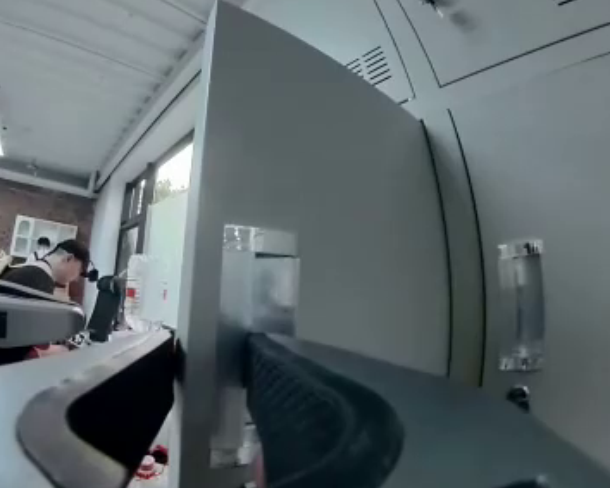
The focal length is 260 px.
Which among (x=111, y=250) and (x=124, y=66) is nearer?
(x=124, y=66)

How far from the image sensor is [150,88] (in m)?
1.749

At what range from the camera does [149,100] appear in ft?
6.154

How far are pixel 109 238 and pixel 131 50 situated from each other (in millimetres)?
2588

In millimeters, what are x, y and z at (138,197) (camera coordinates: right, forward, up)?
(-2120, 2853, 565)

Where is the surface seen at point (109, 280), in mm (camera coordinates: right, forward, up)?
(-1706, 1910, -395)

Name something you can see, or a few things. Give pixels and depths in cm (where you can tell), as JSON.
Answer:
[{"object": "handle", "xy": [259, 271], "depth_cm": 10.9}, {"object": "locker door", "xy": [328, 185]}]

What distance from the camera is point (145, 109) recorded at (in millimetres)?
1898

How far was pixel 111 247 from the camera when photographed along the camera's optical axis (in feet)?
9.567

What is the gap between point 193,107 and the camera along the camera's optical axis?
1.759m

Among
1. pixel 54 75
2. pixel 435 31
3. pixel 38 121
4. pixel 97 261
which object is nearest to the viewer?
pixel 435 31

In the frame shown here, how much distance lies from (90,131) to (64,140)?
1.600ft

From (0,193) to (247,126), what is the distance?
4726mm

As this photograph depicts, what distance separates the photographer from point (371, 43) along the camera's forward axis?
317 millimetres

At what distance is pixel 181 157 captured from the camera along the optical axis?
223.6 centimetres

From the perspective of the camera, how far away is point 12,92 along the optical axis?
3.778ft

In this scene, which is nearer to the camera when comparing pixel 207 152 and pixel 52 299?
pixel 207 152

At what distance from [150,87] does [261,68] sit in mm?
2421
